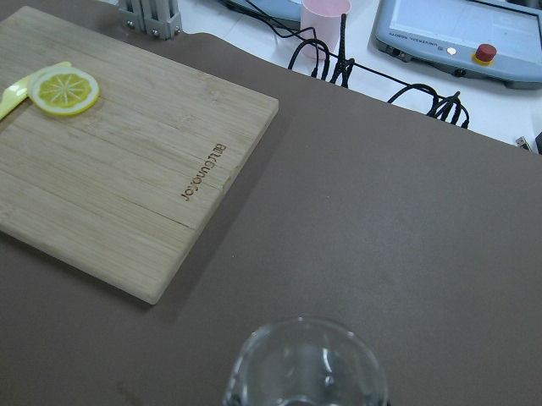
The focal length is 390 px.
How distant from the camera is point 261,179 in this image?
0.370 m

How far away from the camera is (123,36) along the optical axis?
1.502 feet

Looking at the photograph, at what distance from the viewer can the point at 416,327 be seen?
30.7 cm

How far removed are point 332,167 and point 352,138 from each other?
47 mm

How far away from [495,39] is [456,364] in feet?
1.960

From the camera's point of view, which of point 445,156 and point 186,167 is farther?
point 445,156

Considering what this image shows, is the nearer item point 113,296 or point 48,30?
point 113,296

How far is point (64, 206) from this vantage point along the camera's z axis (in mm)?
318

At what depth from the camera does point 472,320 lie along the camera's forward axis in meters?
0.314

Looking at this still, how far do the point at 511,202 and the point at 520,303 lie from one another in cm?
10.5

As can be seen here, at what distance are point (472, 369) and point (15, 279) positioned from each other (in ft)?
1.158

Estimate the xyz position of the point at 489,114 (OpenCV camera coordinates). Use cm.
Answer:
(33.4, -13.4, 60.0)

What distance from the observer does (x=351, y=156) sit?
39.7 centimetres

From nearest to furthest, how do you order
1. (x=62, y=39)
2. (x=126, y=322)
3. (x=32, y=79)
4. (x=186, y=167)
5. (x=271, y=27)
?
(x=126, y=322) < (x=186, y=167) < (x=32, y=79) < (x=62, y=39) < (x=271, y=27)

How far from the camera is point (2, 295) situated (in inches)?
11.50

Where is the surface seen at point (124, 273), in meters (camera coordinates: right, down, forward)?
(-0.110, 0.054, 0.292)

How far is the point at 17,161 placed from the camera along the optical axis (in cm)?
33.8

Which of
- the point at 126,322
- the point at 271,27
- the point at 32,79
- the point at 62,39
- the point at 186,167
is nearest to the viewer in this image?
the point at 126,322

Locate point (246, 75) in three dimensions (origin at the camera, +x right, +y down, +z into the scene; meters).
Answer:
(-0.030, -0.143, 0.444)

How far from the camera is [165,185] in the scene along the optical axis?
1.106 feet

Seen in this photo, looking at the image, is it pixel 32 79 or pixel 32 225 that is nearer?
pixel 32 225

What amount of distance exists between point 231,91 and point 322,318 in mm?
245

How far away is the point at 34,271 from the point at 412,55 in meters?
0.604
